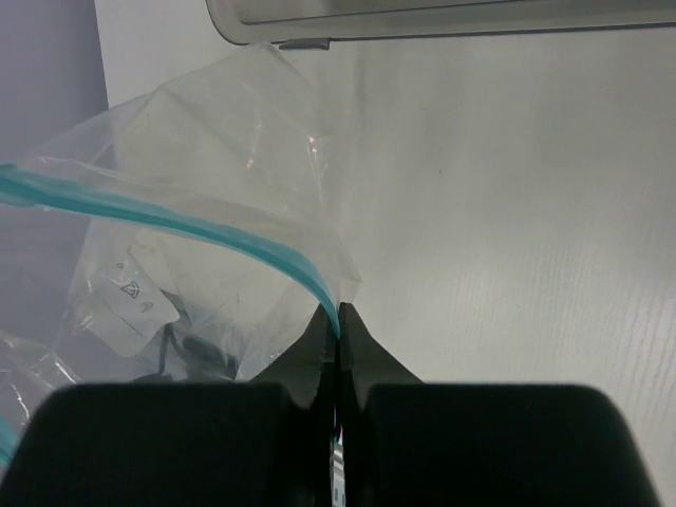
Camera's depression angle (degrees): 48°
